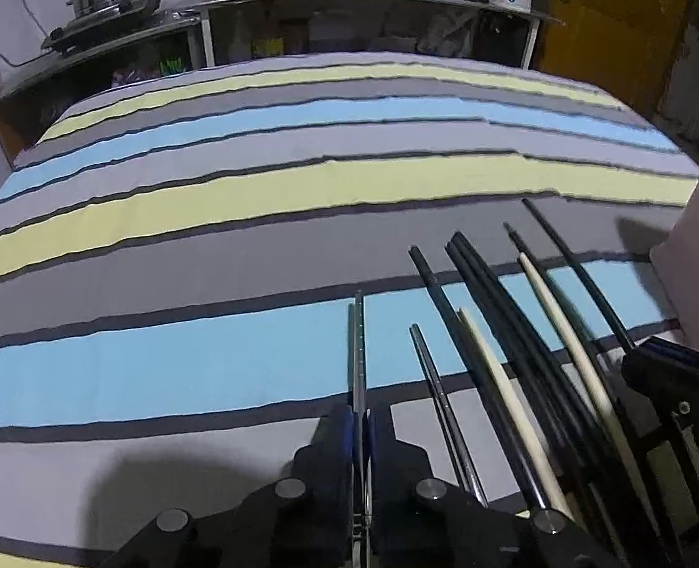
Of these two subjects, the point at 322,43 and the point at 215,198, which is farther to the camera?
the point at 322,43

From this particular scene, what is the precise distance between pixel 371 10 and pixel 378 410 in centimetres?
145.1

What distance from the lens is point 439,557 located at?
0.198 feet

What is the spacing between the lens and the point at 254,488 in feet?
0.369

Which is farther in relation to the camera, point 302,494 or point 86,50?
point 86,50

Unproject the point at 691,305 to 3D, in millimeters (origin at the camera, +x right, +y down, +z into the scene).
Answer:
(199, 7, 156)

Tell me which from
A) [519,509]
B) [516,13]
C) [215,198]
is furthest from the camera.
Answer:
[516,13]

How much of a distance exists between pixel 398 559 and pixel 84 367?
15.0 cm

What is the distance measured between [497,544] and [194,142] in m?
0.288

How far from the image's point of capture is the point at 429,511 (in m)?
0.069

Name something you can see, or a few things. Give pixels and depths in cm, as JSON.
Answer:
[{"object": "metal chopstick", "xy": [360, 353], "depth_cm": 14.5}]

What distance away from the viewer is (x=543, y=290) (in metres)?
0.168

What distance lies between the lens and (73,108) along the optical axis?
0.338 m

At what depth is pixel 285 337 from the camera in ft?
0.497

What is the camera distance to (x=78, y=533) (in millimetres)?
92

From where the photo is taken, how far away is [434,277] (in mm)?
173

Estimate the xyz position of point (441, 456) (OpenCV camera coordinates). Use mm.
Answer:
(32, 60, 121)

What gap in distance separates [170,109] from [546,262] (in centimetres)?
32.7
